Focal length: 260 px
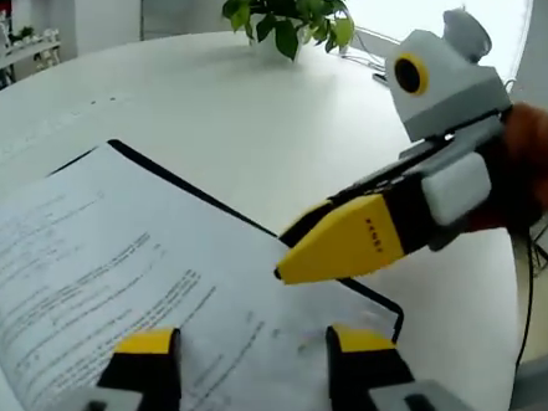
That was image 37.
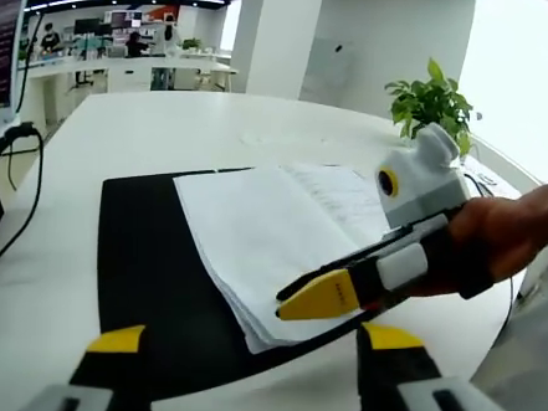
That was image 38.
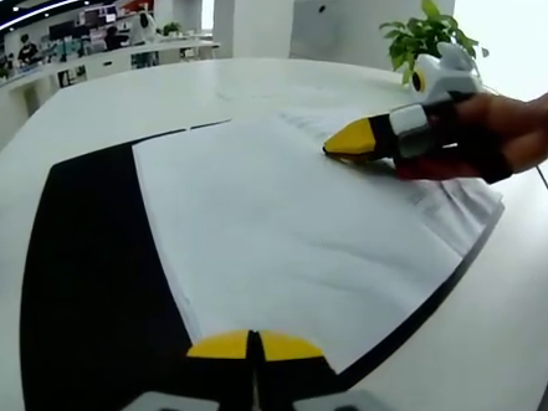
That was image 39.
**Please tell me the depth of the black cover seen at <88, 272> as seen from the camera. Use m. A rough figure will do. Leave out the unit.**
0.13

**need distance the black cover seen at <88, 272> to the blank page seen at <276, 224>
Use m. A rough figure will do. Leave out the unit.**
0.13

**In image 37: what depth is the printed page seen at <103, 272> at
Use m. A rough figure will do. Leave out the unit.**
0.13

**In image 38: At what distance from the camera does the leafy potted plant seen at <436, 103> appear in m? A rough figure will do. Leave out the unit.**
0.79

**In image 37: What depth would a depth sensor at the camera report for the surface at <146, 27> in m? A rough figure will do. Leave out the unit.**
2.48

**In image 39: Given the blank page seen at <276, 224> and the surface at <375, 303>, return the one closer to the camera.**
surface at <375, 303>

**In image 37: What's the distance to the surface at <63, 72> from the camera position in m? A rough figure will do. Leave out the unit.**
0.47

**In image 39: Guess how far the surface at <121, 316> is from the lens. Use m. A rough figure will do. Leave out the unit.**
0.12

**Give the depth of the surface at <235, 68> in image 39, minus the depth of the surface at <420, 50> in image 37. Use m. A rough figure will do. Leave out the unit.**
0.61

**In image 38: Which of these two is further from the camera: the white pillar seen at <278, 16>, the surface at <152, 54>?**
surface at <152, 54>

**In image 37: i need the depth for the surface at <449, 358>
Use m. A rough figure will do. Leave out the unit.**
0.13

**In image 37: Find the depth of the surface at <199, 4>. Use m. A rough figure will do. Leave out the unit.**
2.10

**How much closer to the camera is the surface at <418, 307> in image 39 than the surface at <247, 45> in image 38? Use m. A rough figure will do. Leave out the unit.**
2.40

